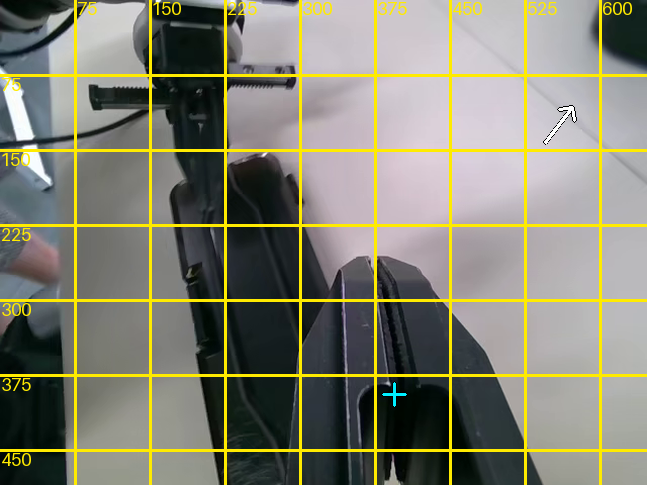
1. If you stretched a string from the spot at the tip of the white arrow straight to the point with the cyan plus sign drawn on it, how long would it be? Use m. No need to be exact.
Approximately 0.34 metres.
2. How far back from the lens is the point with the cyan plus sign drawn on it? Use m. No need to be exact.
Approximately 0.06 metres.
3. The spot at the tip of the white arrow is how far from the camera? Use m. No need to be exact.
Approximately 0.31 metres.
